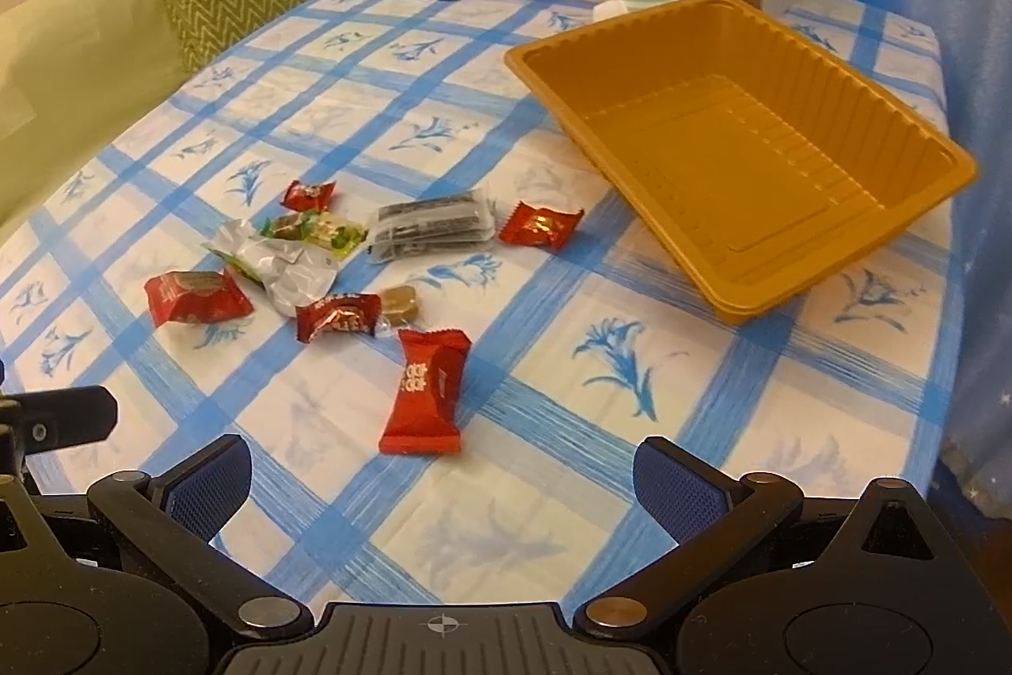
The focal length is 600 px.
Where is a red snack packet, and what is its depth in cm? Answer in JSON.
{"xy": [424, 410], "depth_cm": 28.4}
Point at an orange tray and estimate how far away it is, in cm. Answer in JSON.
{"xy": [770, 164], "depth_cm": 36.4}
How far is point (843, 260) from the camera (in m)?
0.23
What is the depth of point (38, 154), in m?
1.26
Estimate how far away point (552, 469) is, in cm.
27.2
